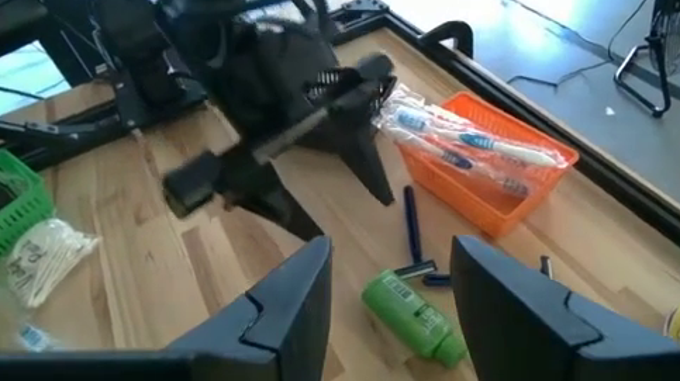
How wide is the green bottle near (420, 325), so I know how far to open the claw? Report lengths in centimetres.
approx. 3.8 cm
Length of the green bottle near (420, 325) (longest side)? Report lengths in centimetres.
approx. 9.9 cm
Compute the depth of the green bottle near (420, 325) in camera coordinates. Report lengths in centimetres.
approx. 37.8 cm
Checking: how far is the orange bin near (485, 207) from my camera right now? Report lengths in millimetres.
approx. 424 mm
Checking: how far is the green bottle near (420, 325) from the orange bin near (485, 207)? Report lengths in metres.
approx. 0.124 m
